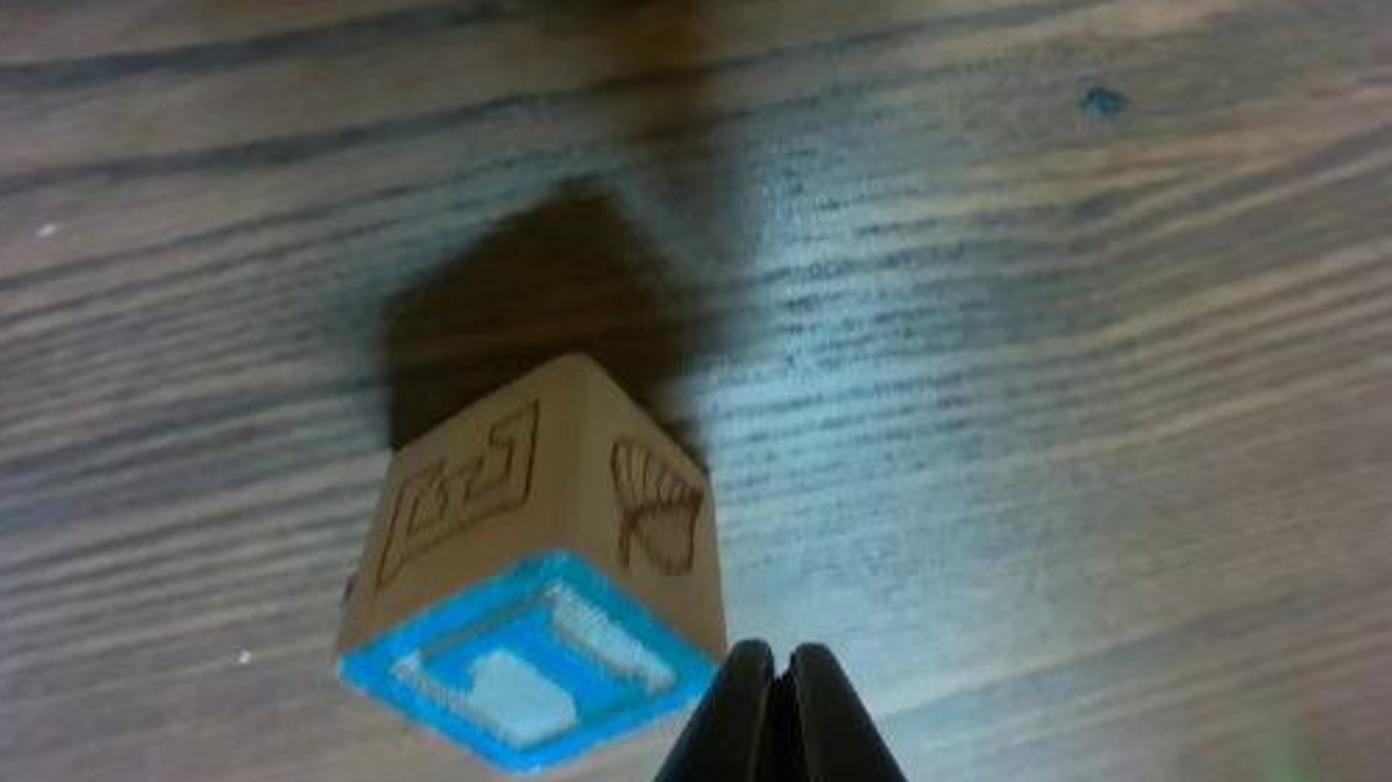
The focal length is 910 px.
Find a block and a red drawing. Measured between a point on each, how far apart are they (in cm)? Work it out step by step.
Block: pixel (535, 602), depth ~ 8.7 cm
Red drawing: pixel (658, 499), depth ~ 10.5 cm
Offset in the image plane ~ 1.2 cm
Depth offset = 10.5 - 8.7 = 1.8 cm
Distance = sqrt(offset in the image plane**2 + depth offset**2) = sqrt(1.2**2 + 1.8**2) = 2.2 cm
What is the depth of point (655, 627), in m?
0.09
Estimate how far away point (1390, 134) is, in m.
0.10
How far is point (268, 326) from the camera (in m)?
0.10
